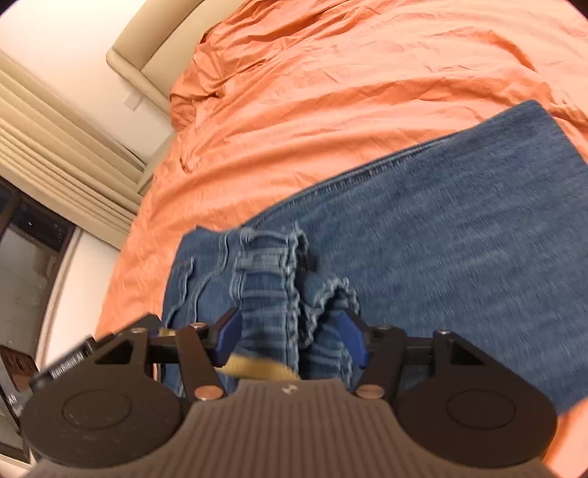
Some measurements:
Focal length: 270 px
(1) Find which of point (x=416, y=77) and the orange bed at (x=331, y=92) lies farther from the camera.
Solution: the orange bed at (x=331, y=92)
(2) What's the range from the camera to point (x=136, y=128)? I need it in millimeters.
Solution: ~1513 mm
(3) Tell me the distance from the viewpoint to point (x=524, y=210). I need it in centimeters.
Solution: ~14.4 cm
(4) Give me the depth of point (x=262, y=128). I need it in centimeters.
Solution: ~46.5 cm
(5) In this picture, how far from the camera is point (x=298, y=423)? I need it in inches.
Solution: ~1.8 in
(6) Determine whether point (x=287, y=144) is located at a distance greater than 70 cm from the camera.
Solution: nope
